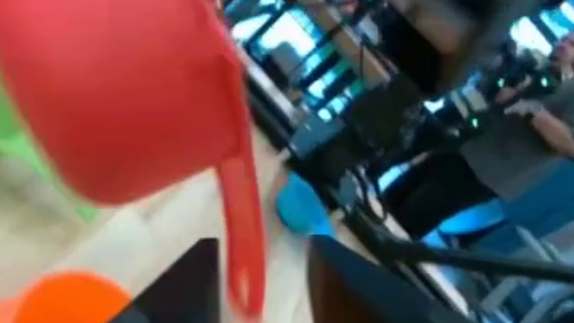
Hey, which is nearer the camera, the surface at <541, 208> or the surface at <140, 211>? the surface at <140, 211>
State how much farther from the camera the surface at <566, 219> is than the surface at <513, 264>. 290.4 cm
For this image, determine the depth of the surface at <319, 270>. 9.7 cm
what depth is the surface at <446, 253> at 72.1 cm
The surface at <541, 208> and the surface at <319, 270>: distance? 395.3 cm
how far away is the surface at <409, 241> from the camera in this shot 74.3 cm
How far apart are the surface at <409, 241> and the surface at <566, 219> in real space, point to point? 329.4 cm
